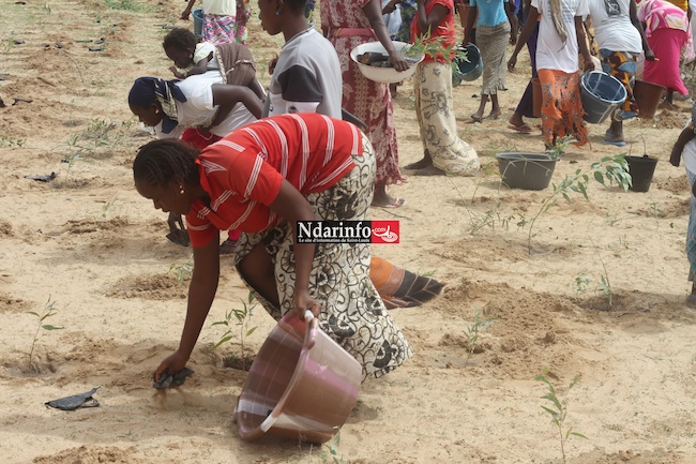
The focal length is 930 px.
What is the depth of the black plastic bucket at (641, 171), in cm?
666.8
